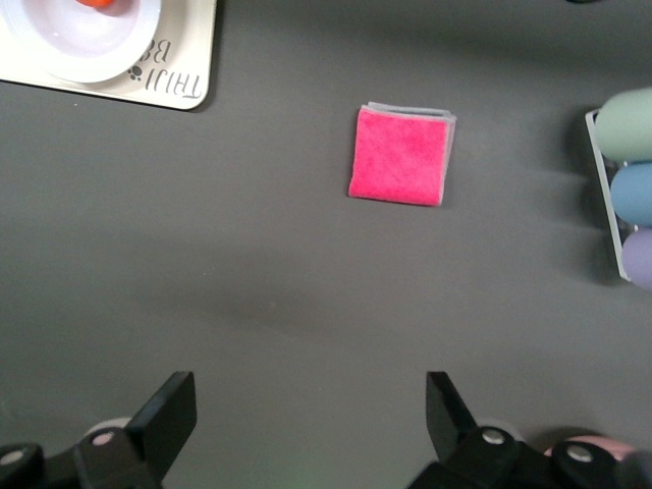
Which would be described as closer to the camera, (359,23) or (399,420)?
(359,23)

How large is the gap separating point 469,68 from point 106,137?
50.2 centimetres

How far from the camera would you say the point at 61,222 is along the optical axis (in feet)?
1.94

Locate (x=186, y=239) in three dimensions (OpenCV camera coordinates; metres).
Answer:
(-0.208, -0.008, 0.575)

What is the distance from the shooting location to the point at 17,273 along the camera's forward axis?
0.61 meters

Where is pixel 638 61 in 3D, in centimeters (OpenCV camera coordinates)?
(37.1, -22.1, 47.0)

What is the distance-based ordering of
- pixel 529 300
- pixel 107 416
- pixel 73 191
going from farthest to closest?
pixel 107 416 → pixel 73 191 → pixel 529 300

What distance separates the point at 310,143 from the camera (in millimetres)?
530

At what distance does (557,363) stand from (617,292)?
0.12m

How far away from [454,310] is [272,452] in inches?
14.60

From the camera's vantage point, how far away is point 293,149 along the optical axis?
53.3 centimetres

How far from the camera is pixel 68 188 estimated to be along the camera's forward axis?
0.58m

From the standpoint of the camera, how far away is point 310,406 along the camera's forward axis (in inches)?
23.95

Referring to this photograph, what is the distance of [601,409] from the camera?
55.9 centimetres

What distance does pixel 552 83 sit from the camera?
1.588 feet

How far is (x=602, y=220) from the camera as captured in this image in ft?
1.67

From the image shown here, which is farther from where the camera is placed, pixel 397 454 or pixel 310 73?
pixel 397 454

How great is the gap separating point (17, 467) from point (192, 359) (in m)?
0.55

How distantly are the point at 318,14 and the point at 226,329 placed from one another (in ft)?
1.49

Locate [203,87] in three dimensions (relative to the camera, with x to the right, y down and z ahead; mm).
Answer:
(-170, -214, 528)

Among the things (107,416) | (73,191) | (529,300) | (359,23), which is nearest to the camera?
(359,23)

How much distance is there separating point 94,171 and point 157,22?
22.6cm

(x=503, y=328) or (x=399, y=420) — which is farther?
(x=399, y=420)
